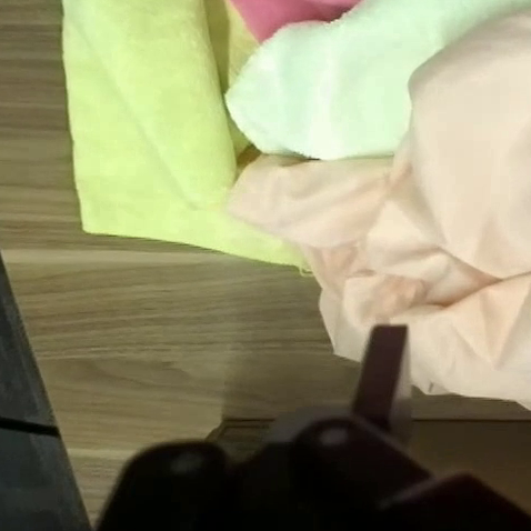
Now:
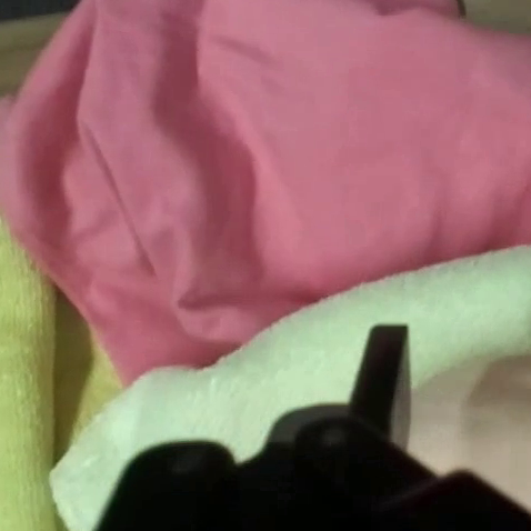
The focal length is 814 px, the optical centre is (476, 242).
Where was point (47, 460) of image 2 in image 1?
[219, 87]
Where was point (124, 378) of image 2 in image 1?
[257, 32]
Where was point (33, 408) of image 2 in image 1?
[204, 54]
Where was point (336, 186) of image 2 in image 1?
out of view
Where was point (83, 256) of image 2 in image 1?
out of view
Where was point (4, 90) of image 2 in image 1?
out of view
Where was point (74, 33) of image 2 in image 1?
out of view
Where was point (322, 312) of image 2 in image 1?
out of view
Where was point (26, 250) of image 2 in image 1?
out of view
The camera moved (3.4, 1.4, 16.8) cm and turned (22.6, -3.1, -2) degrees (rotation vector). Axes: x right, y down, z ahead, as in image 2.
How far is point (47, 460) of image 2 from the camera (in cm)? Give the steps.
Same point in image 1: (219, 87)
Lens distortion: small
Without the rotation = (219, 87) rotated by (-22.6, 3.1, 2) degrees = (267, 404)
Parallax in x = 267 - 47 = 220 px
Pixels from centre = 267 - 476 = -209 px
Depth = (focal length * move right - pixels from centre * move ahead) / parallax = (814 * 3.4 - (-209) * 16.8) / 220 = (2767.6 - (-3511.2)) / 220 = 6278.8 / 220 = 28.5 cm
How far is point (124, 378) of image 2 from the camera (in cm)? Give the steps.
Same point in image 1: (257, 32)
Lens distortion: small
Without the rotation = (257, 32) rotated by (-22.6, 3.1, 2) degrees = (310, 352)
Parallax in x = 310 - 124 = 186 px
Pixels from centre = 310 - 476 = -166 px
Depth = (focal length * move right - pixels from centre * move ahead) / parallax = (814 * 3.4 - (-166) * 16.8) / 186 = (2767.6 - (-2788.8)) / 186 = 5556.4 / 186 = 29.9 cm
